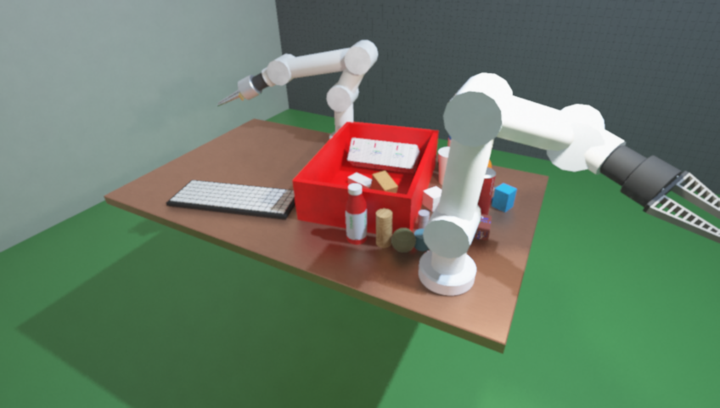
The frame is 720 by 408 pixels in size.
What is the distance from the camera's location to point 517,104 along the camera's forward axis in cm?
62.8

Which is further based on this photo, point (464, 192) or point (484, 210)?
point (484, 210)

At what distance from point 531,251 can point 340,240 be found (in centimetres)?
170.2

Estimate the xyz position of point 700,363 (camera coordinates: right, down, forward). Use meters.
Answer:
(1.441, 0.674, 1.672)

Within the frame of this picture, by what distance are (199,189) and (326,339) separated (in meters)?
0.992

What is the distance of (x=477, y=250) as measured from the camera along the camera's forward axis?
0.925 metres

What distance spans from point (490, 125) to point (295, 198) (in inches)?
21.85

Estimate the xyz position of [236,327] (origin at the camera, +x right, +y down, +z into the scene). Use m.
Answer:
(-0.591, 0.591, 1.888)

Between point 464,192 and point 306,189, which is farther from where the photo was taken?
point 306,189

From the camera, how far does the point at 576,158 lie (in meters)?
0.691

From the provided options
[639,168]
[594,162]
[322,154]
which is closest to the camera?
[639,168]

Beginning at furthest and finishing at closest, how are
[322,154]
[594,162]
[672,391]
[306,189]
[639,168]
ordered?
[672,391] → [322,154] → [306,189] → [594,162] → [639,168]

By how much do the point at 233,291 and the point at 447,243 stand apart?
5.328 ft

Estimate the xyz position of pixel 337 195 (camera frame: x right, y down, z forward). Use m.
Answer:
(-0.055, -0.022, 0.958)

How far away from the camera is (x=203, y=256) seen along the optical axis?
7.641ft

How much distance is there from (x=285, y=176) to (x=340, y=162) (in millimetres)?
176

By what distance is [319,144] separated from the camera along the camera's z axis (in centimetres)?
143.5

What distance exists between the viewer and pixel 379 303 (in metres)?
0.820

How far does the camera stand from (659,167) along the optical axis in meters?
0.614

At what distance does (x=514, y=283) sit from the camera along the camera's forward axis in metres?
0.833

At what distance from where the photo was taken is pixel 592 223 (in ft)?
8.194

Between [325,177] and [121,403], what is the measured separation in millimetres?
1303

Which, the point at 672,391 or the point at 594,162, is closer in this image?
the point at 594,162
